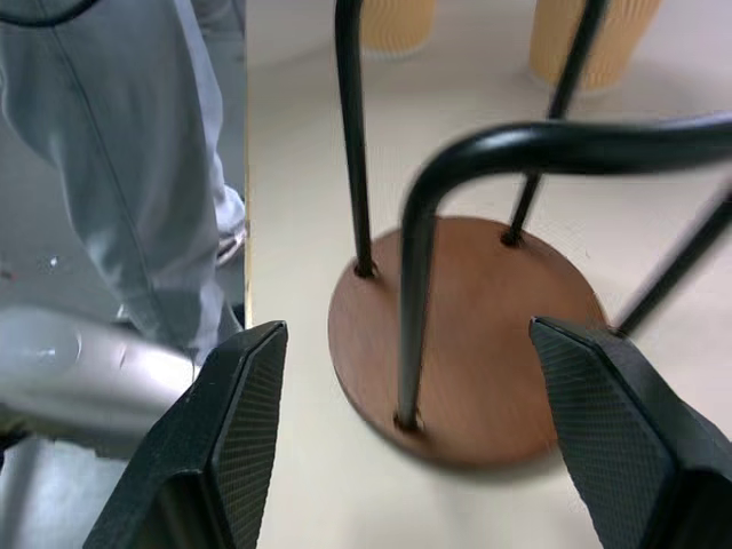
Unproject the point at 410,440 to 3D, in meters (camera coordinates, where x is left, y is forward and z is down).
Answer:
(-0.016, 0.158, 0.057)

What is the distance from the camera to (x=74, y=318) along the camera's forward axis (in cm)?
31.1

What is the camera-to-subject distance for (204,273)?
0.704 metres

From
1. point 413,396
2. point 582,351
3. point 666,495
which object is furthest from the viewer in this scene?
point 413,396

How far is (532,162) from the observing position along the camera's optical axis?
2.38 inches

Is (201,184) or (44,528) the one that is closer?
(201,184)

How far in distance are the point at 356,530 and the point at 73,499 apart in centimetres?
99.7

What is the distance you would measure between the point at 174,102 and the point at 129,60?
6.3cm

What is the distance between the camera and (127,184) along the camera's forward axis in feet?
1.757

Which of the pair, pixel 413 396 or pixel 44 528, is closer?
pixel 413 396

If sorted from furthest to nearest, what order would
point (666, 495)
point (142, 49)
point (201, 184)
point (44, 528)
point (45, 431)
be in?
1. point (44, 528)
2. point (201, 184)
3. point (142, 49)
4. point (45, 431)
5. point (666, 495)

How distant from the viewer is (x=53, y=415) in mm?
297

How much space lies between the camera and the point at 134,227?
1.907 ft

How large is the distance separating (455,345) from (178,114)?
0.461 m

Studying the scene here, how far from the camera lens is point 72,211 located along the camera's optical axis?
22.14 inches

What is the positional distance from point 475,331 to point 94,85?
1.488 ft

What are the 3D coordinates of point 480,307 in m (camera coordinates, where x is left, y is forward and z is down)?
(-0.049, 0.188, 0.012)

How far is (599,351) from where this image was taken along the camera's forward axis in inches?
3.05

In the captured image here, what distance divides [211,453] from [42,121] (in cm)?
53.8

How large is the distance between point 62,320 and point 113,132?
264mm

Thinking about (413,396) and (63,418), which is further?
(63,418)

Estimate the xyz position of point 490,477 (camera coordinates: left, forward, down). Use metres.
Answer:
(-0.045, 0.160, 0.071)

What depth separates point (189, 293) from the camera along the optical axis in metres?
0.703
